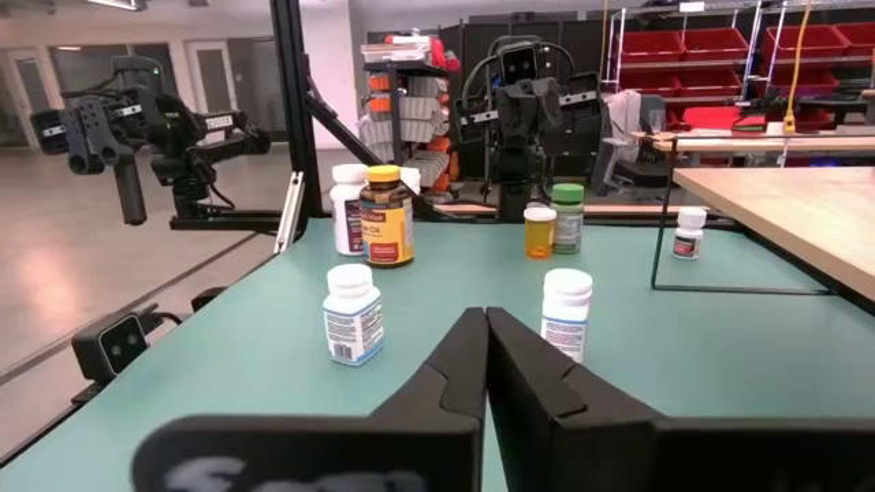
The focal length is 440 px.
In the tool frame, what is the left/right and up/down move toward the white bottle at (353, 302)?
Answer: The gripper should go 8.5 centimetres to the left and 12.4 centimetres down.
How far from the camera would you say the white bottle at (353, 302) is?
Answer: Maybe 38.4 centimetres.
